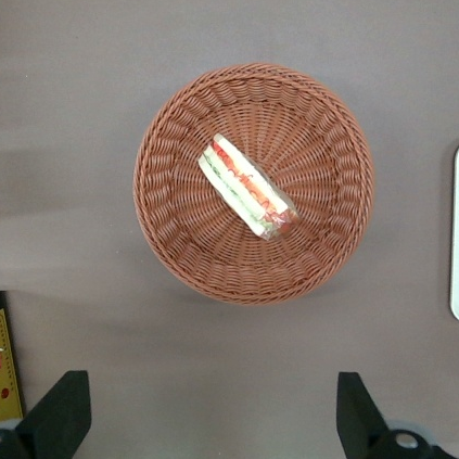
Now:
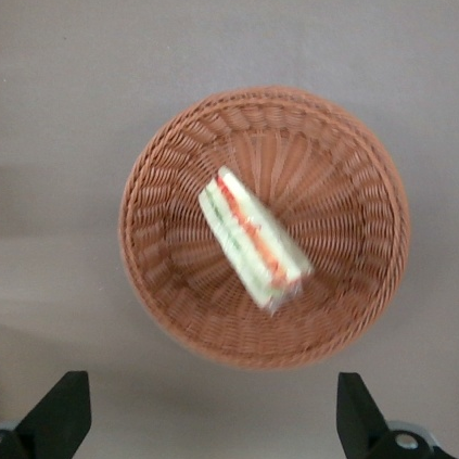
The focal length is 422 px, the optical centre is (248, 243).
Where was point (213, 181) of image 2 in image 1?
[209, 147]
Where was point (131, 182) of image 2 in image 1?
[142, 150]
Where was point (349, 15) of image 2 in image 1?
[311, 4]
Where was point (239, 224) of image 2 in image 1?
[234, 176]
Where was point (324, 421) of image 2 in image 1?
[319, 354]
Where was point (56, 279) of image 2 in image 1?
[78, 246]
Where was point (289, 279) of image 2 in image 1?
[279, 212]
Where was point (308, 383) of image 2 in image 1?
[302, 321]
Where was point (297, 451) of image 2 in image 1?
[297, 384]
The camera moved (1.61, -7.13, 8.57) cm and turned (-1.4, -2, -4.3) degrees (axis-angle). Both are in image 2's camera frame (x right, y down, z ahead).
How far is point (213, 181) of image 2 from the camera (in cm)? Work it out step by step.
In image 1: (209, 147)
Lens distortion: small
With the camera's turn undone = (209, 147) rotated by (1.4, 2, 4.3) degrees = (231, 134)
Shift in y = 134 - 181 = -47 px
Pixels from centre = 134 - 243 = -109 px
Depth = (focal length × move down - pixels from centre × move ahead) / shift = (422 × (-7.13) - (-109) × 8.57) / (-47) = (-3008.86 - (-934.13)) / (-47) = -2074.73 / (-47) = 44.1 cm
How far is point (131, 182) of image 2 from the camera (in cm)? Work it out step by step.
In image 1: (142, 150)
Lens distortion: small
With the camera's turn undone = (142, 150) rotated by (1.4, 2, 4.3) degrees = (165, 133)
Shift in y = 133 - 182 = -49 px
Pixels from centre = 133 - 243 = -110 px
Depth = (focal length × move down - pixels from centre × move ahead) / shift = (422 × (-7.13) - (-110) × 8.57) / (-49) = (-3008.86 - (-942.7)) / (-49) = -2066.16 / (-49) = 42.2 cm
